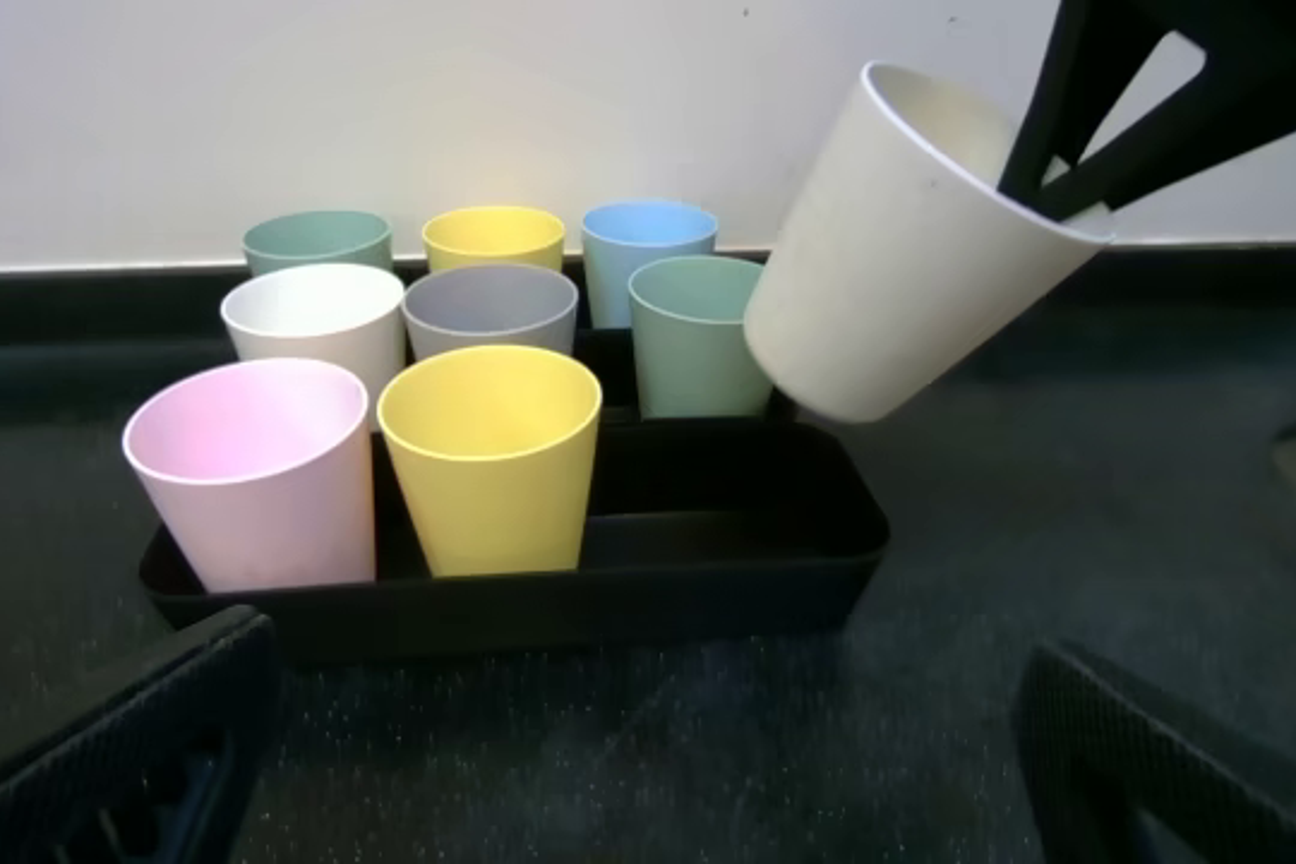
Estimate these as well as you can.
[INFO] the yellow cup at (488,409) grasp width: 6.2 cm.
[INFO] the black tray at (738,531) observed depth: 33.6 cm.
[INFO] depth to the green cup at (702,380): 32.7 cm.
